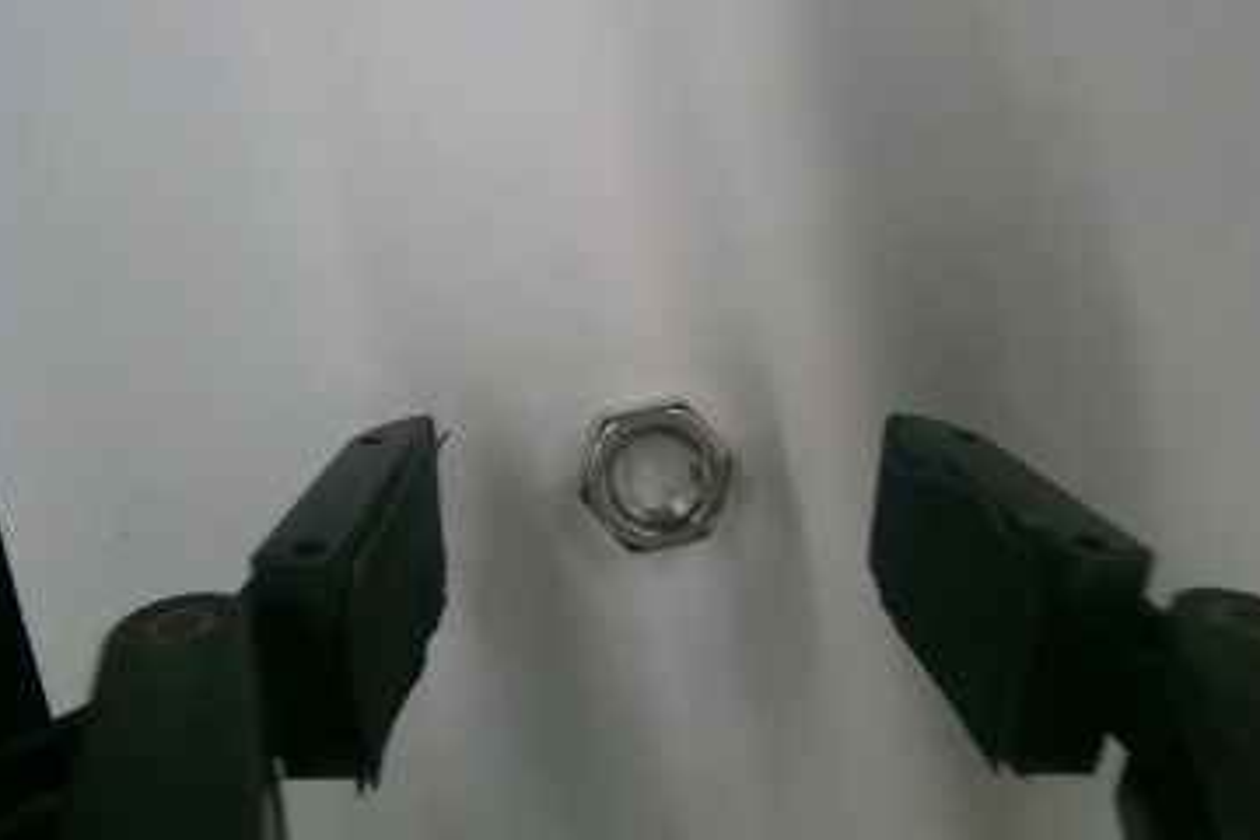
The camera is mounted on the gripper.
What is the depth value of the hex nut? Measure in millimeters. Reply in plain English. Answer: It's 117 millimetres away.
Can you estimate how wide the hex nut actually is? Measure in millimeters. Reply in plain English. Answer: 24 millimetres wide.
